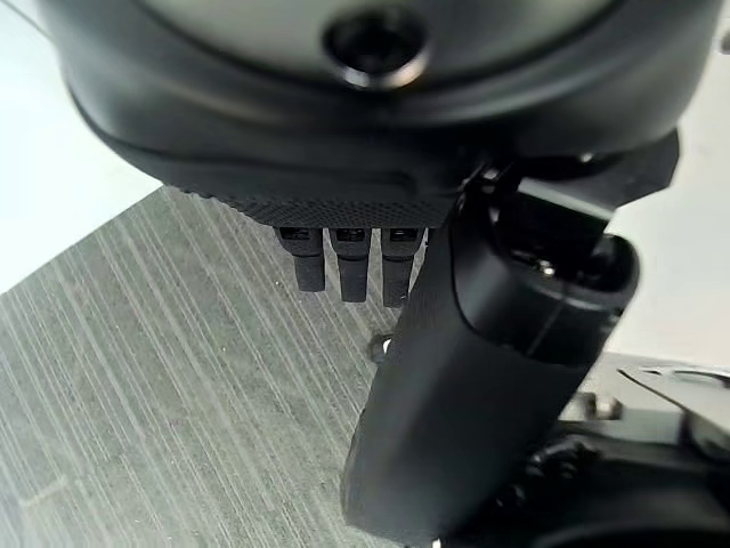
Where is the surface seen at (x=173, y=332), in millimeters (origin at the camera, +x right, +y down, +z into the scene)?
(-412, 86, 675)

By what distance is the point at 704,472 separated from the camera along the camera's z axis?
75mm

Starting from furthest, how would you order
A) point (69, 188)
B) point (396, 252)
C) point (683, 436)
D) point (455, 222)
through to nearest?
point (69, 188) → point (396, 252) → point (683, 436) → point (455, 222)

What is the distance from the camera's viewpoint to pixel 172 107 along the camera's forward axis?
0.155ft

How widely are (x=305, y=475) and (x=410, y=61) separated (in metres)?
0.730

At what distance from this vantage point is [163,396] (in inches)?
26.41

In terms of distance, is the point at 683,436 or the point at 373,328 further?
the point at 373,328

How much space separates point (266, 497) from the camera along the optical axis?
0.652 m

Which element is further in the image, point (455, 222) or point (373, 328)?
point (373, 328)

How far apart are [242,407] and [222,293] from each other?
0.726 feet

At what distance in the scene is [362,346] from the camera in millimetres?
654

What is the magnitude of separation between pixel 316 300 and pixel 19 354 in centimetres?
62.5

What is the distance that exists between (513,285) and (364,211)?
4.4cm

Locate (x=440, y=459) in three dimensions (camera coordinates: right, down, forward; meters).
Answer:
(0.013, 0.039, 0.079)

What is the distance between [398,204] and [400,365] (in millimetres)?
36

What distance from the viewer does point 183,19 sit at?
0.131 ft

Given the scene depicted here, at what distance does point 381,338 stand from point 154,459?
50.1cm

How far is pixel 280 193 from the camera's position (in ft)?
0.214

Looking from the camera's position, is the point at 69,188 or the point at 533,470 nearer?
the point at 533,470

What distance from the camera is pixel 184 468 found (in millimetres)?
663

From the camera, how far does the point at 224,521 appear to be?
2.148 ft

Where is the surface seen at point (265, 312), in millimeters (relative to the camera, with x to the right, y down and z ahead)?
(-230, 45, 667)

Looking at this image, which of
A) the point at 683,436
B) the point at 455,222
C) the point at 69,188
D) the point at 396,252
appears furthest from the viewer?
the point at 69,188
